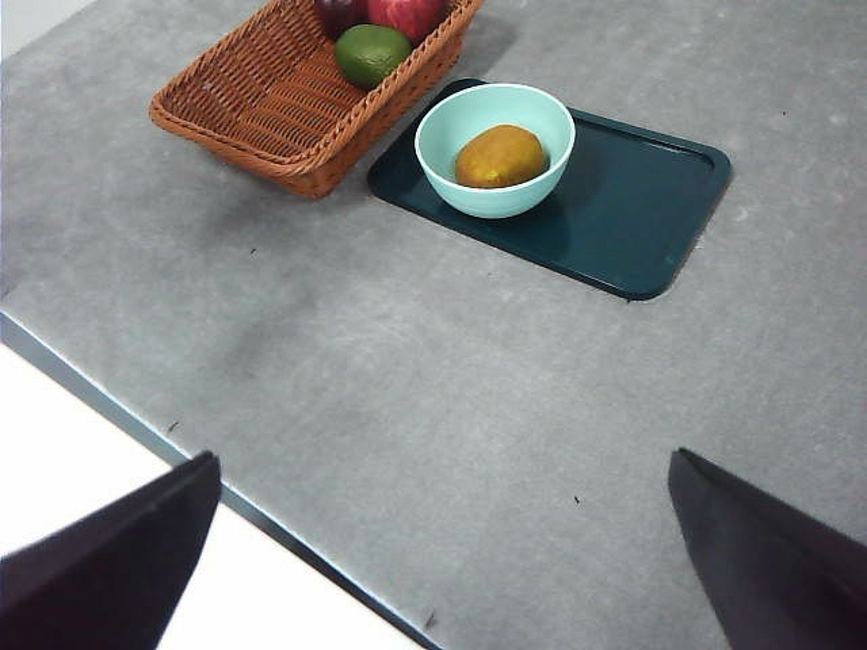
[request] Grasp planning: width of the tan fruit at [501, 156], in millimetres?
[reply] Around 67 millimetres, I'd say.
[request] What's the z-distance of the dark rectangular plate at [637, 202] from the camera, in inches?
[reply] I'd say 18.8 inches.
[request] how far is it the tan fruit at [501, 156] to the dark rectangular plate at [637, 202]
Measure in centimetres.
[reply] Straight line: 11.3 centimetres.
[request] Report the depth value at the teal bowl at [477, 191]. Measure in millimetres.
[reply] It's 440 millimetres away.
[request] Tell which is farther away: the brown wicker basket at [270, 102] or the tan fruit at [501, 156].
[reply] The brown wicker basket is farther.
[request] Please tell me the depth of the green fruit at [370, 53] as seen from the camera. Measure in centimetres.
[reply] Somewhere near 54.0 centimetres.
